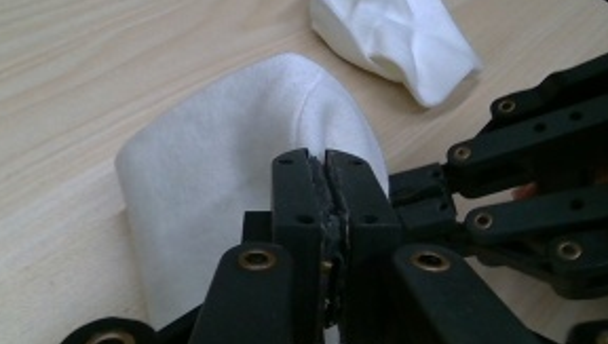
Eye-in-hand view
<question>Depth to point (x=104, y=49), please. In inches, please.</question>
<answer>~8.3 inches</answer>
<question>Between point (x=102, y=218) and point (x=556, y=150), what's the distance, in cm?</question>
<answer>~15.6 centimetres</answer>
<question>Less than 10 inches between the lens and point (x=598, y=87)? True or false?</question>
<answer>True</answer>
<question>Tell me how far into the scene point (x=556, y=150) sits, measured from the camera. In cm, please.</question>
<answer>~14.4 centimetres</answer>
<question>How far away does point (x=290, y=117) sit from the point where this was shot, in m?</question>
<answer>~0.103 metres</answer>
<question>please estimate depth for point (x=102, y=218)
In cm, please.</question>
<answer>~16.7 centimetres</answer>
